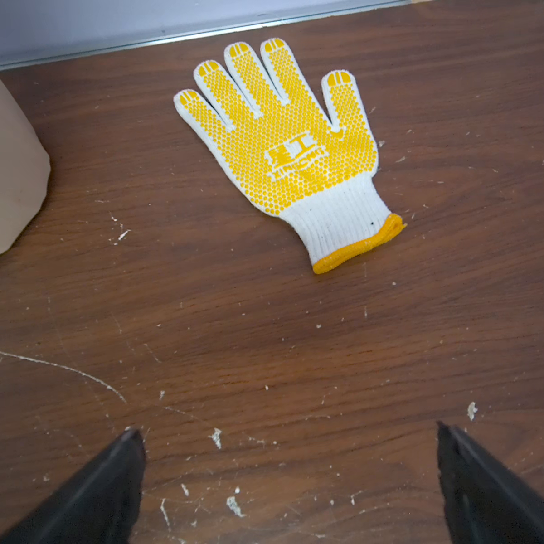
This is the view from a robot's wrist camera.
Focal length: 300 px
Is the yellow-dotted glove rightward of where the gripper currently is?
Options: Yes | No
Yes
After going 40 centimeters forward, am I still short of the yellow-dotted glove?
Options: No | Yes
No
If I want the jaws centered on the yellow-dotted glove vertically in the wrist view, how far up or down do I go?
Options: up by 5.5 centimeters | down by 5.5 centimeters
up by 5.5 centimeters
